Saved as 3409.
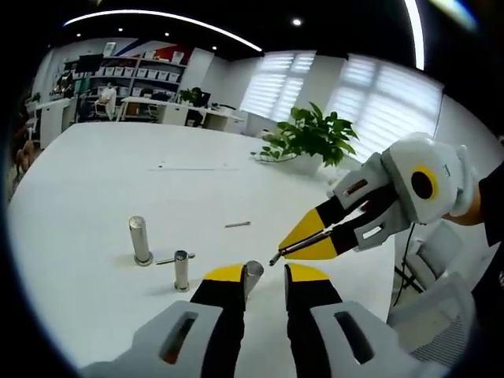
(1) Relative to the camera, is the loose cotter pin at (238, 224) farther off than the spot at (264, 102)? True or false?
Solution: false
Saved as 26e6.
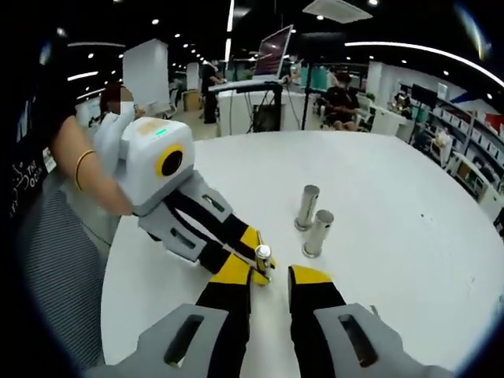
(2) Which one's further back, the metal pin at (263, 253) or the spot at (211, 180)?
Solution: spot at (211, 180)
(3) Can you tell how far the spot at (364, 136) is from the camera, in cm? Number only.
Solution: 60.5
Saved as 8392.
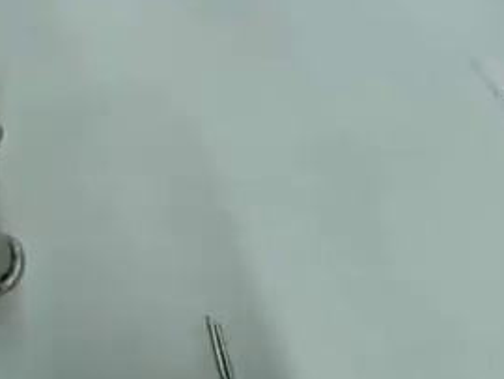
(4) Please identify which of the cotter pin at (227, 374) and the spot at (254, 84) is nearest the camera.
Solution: cotter pin at (227, 374)
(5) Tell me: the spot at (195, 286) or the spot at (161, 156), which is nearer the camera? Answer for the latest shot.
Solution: spot at (195, 286)
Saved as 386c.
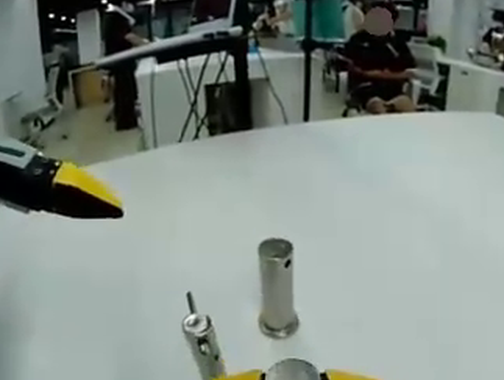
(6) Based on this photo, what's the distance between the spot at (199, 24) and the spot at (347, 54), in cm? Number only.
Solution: 173.8
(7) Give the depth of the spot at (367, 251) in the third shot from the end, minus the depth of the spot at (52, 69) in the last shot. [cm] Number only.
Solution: -323.3
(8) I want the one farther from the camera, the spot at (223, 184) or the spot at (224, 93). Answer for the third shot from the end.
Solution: spot at (224, 93)
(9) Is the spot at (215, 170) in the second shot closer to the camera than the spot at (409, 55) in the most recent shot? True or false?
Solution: true
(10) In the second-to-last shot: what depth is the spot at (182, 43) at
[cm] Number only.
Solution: 20.8
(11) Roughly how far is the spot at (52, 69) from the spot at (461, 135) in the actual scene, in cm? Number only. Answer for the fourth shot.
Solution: 436.0
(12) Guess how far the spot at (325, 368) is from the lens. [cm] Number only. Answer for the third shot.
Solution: 12.9
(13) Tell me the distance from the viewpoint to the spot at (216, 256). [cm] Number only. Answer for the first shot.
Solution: 22.1
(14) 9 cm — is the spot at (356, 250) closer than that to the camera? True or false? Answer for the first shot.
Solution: false
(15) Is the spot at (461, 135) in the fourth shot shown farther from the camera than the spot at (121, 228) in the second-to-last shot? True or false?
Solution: true
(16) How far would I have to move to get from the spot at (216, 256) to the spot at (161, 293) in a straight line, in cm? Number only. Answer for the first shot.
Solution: 9.9
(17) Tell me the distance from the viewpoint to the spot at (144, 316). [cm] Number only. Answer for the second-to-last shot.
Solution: 13.1
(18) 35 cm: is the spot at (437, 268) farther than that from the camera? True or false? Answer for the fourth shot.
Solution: false
